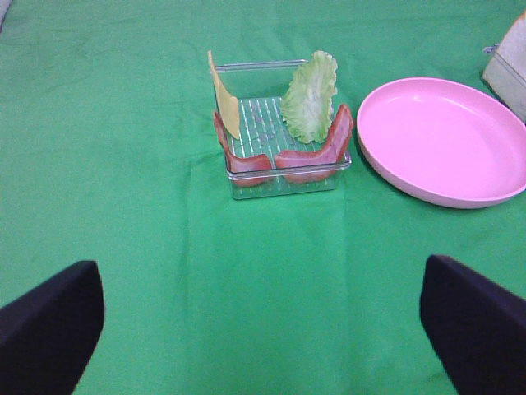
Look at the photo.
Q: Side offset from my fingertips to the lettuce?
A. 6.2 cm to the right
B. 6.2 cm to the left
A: A. 6.2 cm to the right
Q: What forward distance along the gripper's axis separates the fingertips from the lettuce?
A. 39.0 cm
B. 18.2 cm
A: A. 39.0 cm
